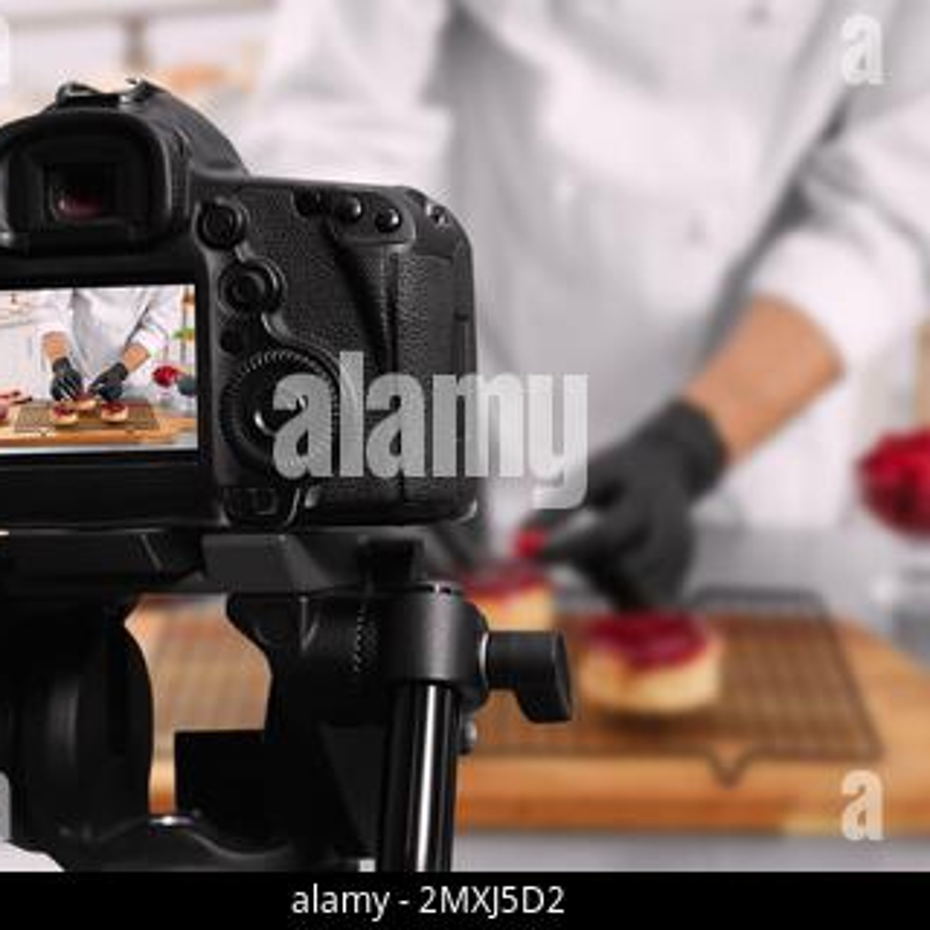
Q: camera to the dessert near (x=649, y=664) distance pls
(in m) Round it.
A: 1.62m.
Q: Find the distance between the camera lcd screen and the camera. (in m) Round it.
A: 0.76m.
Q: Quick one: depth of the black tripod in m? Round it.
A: 0.86m.
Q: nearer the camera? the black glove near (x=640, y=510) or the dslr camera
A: The dslr camera.
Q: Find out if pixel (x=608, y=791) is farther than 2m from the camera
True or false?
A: False.
